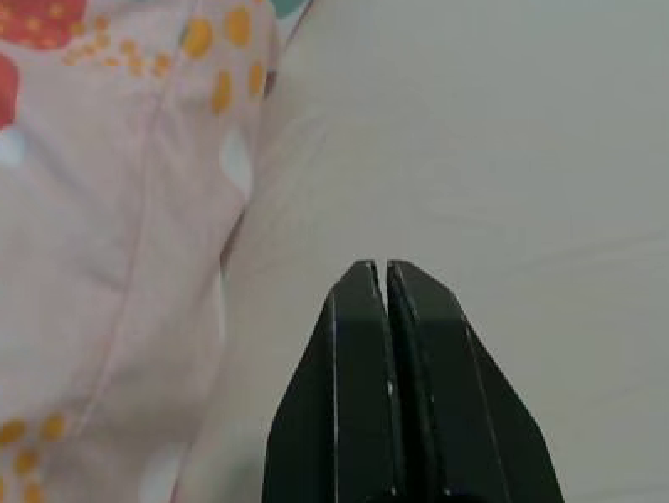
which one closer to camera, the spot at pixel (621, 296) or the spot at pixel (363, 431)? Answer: the spot at pixel (363, 431)
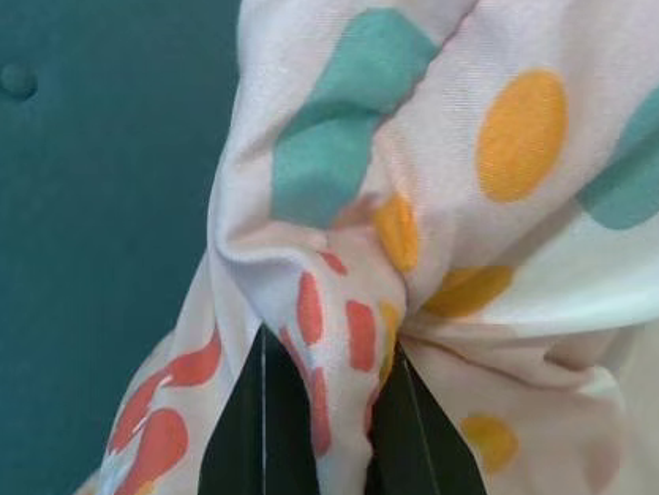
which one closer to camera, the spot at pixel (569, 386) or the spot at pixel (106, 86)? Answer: the spot at pixel (569, 386)
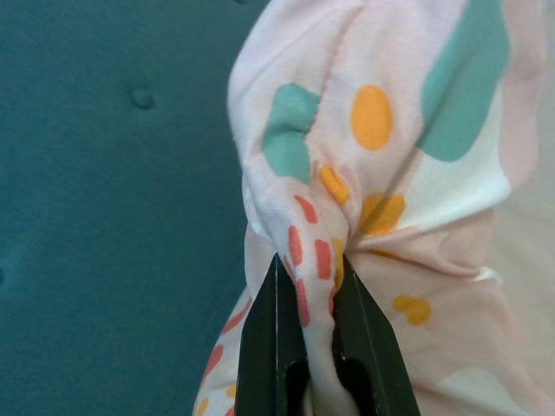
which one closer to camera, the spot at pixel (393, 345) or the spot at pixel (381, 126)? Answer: the spot at pixel (393, 345)
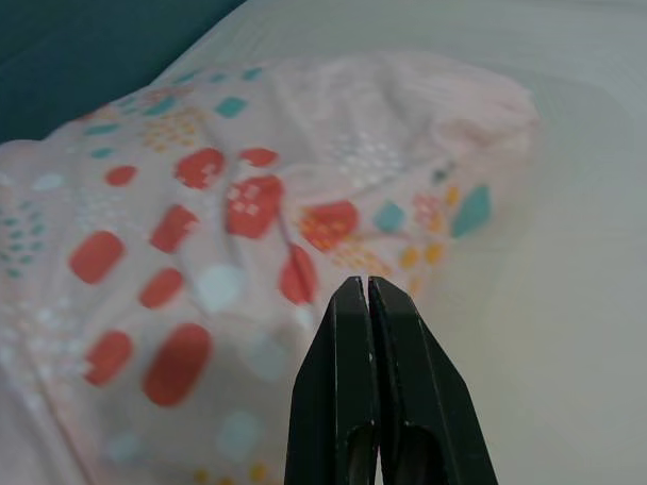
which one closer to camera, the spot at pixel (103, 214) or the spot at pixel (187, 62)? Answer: the spot at pixel (103, 214)
